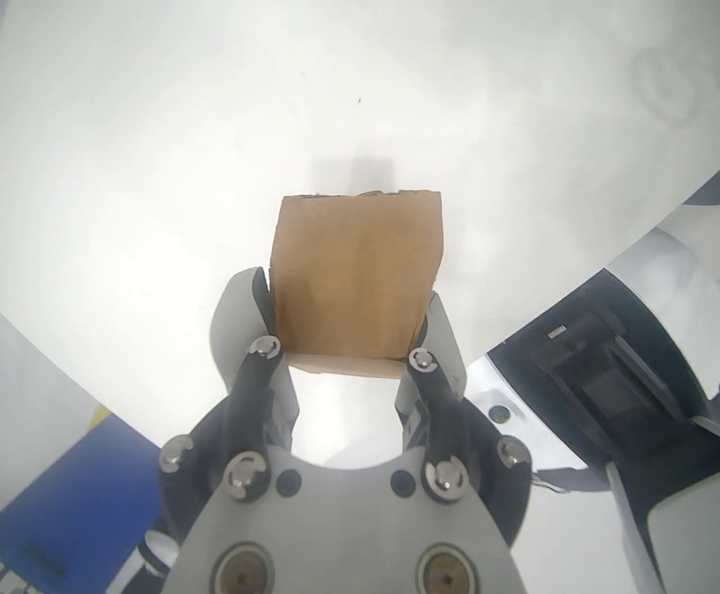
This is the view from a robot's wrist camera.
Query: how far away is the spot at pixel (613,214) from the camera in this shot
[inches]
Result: approximately 7.6 in
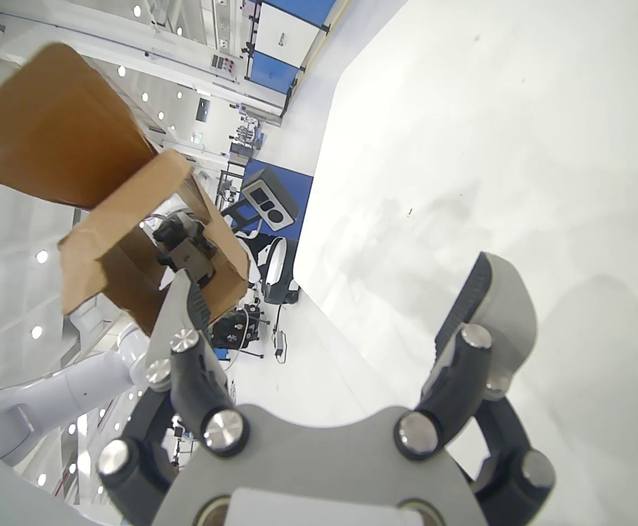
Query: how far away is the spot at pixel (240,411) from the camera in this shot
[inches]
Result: approximately 2.5 in
